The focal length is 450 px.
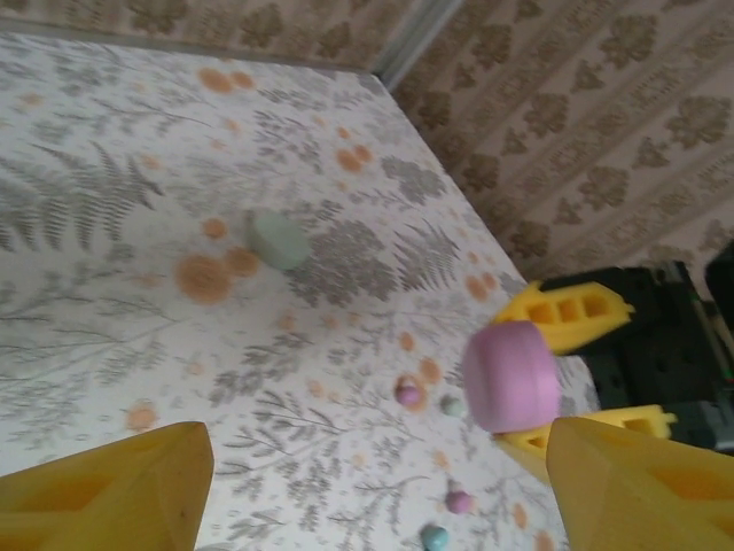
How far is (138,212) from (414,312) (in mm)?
292

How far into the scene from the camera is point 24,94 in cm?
35.8

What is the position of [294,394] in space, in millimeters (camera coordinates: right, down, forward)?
(-62, 96, 362)

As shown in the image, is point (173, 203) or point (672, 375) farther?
point (173, 203)

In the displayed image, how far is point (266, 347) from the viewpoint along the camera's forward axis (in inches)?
14.55

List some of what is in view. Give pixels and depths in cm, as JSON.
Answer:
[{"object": "mint oval plastic case", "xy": [278, 240], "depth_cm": 40.4}]

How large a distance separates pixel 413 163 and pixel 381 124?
0.08 m

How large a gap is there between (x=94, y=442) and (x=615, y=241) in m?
0.68

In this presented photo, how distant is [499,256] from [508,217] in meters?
0.10

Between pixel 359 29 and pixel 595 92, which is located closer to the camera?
pixel 595 92

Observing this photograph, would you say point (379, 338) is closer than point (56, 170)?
No

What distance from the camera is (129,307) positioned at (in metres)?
0.32

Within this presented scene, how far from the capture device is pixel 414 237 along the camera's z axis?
1.906ft

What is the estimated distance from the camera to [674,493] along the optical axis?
0.228 ft

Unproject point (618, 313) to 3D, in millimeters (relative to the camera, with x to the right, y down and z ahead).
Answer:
(105, 16, 189)

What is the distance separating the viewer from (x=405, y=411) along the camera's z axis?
42.1cm

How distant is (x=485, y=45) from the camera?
707mm

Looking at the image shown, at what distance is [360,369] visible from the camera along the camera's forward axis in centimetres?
41.6
